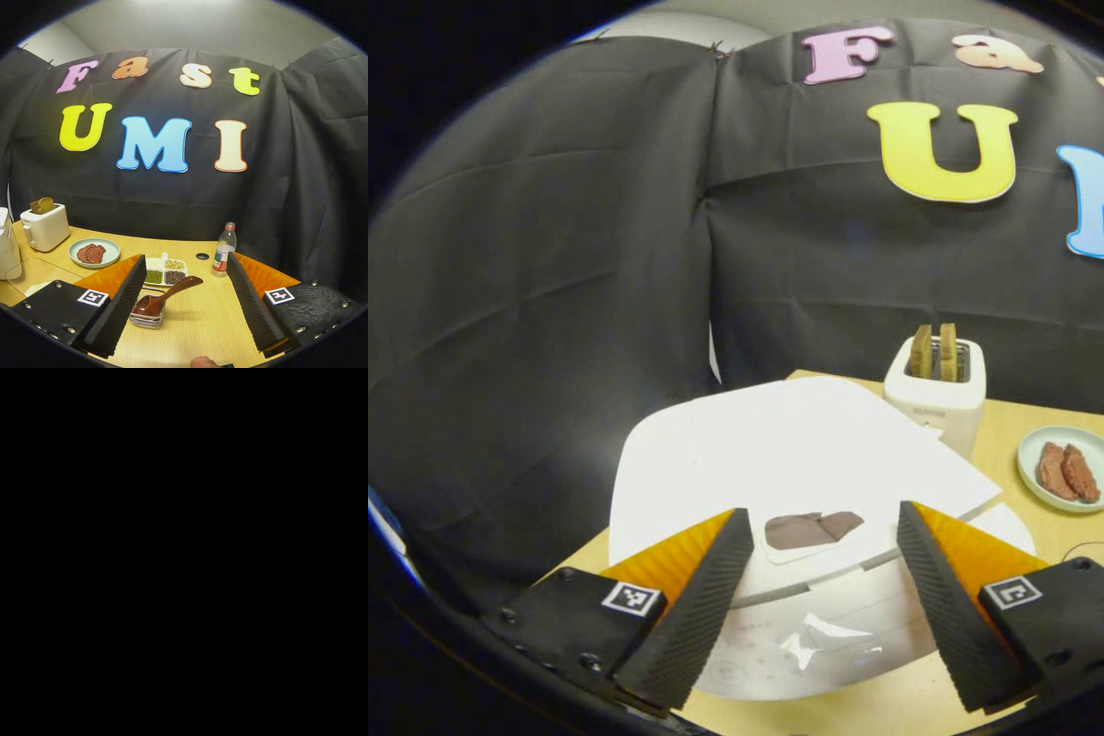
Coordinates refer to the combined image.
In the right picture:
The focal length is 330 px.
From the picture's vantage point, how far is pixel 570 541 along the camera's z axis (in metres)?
0.747

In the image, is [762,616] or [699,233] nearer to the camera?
[762,616]

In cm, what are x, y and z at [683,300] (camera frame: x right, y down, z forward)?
(-15.8, -21.6, 91.9)

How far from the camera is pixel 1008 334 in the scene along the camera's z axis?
492 mm

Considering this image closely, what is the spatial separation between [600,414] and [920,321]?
823 millimetres

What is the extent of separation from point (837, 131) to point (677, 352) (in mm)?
799

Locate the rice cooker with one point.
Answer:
[815, 480]

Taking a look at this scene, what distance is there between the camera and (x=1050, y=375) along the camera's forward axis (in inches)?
17.52

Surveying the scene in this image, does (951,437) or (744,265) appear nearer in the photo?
(951,437)

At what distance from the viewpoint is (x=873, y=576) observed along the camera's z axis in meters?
0.107

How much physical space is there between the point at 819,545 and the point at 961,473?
3.99 inches

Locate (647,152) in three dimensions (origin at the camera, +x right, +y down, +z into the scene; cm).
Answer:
(-29.8, -66.4, 69.9)

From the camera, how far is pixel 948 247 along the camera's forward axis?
51.9cm

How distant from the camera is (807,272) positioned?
2.449 feet

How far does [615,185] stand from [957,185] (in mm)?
802

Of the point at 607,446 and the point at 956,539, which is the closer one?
the point at 956,539

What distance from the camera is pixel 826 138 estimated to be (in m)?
0.582

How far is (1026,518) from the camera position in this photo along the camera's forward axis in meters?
0.236
